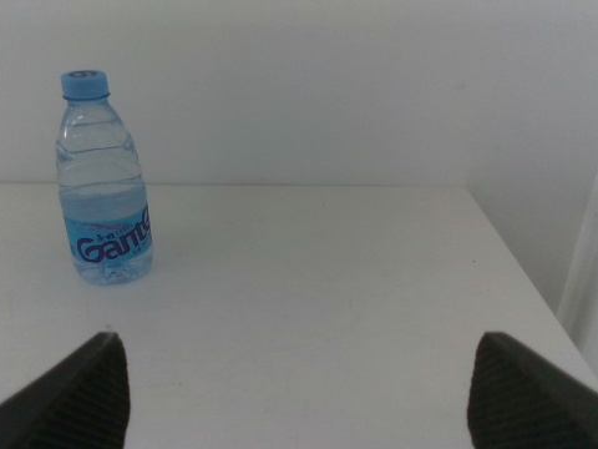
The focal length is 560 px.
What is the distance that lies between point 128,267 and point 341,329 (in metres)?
0.178

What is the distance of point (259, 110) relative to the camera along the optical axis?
0.604m

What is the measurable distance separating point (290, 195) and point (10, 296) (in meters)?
0.308

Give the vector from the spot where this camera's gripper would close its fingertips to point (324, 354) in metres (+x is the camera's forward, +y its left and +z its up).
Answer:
(0.270, -0.018, -0.057)

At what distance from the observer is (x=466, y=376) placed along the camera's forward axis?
376 millimetres

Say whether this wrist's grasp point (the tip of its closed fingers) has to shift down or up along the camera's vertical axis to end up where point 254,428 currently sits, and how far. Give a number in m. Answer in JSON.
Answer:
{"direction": "down", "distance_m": 0.086}

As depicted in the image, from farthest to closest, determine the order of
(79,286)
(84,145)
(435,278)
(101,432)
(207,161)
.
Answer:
(207,161)
(435,278)
(79,286)
(84,145)
(101,432)

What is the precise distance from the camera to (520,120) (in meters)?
0.620

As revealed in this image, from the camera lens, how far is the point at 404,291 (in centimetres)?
46.5

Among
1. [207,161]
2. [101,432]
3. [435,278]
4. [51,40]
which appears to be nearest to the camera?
[101,432]

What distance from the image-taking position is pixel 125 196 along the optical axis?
42.8 centimetres

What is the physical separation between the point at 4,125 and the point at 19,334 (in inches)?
12.08

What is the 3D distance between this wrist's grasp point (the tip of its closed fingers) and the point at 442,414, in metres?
0.256

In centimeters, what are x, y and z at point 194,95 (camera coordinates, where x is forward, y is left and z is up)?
(59.4, 11.1, 13.7)

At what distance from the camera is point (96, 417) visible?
0.321 feet

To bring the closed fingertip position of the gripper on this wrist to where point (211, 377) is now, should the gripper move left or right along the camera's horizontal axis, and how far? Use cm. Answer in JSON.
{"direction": "left", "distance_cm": 5.7}

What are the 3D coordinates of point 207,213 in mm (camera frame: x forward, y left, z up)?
(580, 95, 11)

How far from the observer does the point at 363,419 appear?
33.8 cm

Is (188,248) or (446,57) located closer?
(188,248)

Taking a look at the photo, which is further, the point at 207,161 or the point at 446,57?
the point at 207,161

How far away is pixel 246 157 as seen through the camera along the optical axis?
0.629m

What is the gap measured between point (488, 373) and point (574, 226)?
0.641m

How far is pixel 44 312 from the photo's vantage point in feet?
1.362

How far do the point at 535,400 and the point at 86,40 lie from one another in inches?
22.56

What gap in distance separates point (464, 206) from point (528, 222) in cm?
11.3

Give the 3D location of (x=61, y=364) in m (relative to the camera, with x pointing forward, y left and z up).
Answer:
(0.098, 0.042, -0.025)

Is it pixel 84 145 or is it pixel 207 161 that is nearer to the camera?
pixel 84 145
